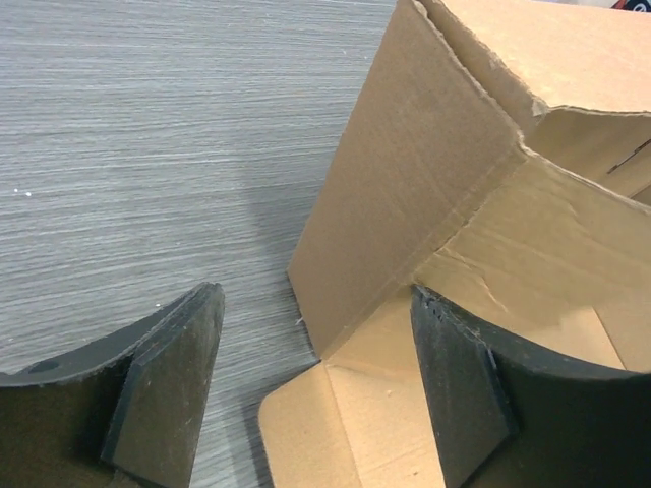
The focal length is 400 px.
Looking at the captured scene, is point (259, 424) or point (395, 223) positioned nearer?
point (395, 223)

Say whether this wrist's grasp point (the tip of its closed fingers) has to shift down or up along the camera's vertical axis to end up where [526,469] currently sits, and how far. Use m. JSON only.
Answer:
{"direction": "down", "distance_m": 0.022}

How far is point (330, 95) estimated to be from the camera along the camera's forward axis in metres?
0.334

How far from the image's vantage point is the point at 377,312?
0.554 ft

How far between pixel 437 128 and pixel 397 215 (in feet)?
0.113

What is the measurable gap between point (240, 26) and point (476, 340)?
13.04 inches

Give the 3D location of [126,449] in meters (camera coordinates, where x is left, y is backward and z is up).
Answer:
(0.039, -0.076, -0.039)

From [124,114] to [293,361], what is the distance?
19.6 cm

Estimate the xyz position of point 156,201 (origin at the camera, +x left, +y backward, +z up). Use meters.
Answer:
(0.106, -0.248, 0.028)

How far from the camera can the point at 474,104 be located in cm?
10.0

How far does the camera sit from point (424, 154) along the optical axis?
12.0cm

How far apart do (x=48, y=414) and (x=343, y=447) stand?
203 mm

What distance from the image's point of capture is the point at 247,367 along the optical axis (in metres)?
0.229

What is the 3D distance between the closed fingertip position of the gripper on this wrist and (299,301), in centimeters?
9.9

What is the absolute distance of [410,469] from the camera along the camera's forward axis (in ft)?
0.774

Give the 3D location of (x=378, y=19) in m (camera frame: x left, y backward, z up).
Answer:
(-0.052, -0.396, 0.226)

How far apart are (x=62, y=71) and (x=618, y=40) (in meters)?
0.306

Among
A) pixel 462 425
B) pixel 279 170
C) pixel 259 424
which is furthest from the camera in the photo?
pixel 279 170

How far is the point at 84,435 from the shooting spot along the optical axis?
6.3cm

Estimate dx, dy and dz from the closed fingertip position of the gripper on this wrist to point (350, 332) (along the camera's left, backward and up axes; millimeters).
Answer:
(-15, -43, -23)

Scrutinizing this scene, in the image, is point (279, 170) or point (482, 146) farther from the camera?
point (279, 170)

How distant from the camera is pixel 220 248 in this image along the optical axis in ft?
0.823

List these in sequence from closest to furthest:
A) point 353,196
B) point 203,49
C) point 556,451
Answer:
point 556,451 → point 353,196 → point 203,49

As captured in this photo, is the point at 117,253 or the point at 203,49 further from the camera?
the point at 203,49

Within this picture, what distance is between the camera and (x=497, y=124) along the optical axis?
9.5 centimetres

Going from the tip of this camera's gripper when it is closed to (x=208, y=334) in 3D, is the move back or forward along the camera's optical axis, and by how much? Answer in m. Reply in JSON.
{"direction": "back", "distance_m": 0.018}

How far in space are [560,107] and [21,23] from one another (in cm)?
33.2
